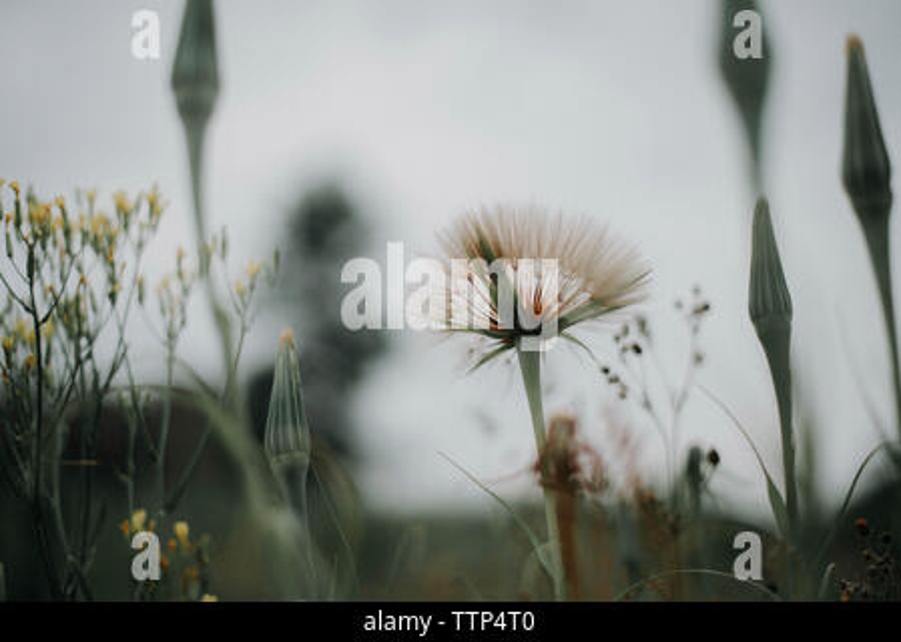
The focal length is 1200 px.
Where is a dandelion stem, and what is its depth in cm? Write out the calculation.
Position in the image: (540, 442)
Endpoints: (528, 352), (562, 600)
Apparent size = sqrt((562 - 528)**2 + (600 - 352)**2) = 250 px
Actual size ~ 9.4 cm
Depth = focal length * actual size / apparent size = 1200 * 9.4 / 250 = 45.1 cm
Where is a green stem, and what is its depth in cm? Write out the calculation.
Position in the image: (199, 227)
Endpoints: (187, 115), (231, 408)
Apparent size = sqrt((231 - 187)**2 + (408 - 115)**2) = 296 px
Actual size ~ 12.5 cm
Depth = focal length * actual size / apparent size = 1200 * 12.5 / 296 = 50.7 cm
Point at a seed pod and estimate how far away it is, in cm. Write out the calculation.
Position in the image: (773, 336)
Endpoints: (761, 199), (793, 532)
Apparent size = sqrt((793 - 761)**2 + (532 - 199)**2) = 335 px
Actual size ~ 12.6 cm
Depth = focal length * actual size / apparent size = 1200 * 12.6 / 335 = 45.1 cm
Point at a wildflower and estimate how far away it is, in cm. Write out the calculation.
Position in the image: (534, 303)
Endpoints: (530, 211), (558, 596)
Apparent size = sqrt((558 - 530)**2 + (596 - 211)**2) = 386 px
Actual size ~ 15.0 cm
Depth = focal length * actual size / apparent size = 1200 * 15.0 / 386 = 46.6 cm
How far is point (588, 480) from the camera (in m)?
0.473
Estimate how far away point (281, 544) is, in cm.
49.2
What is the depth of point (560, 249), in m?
0.475
